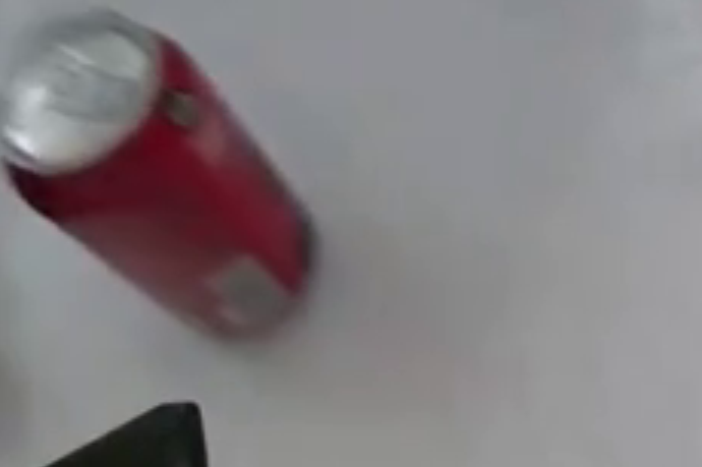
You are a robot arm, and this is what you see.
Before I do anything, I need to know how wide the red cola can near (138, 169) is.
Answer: Roughly 6.0 cm.
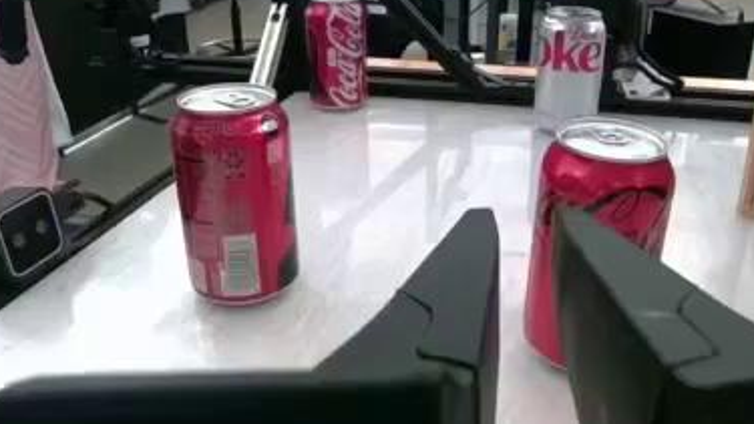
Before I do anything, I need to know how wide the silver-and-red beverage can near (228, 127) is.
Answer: Roughly 6.1 cm.
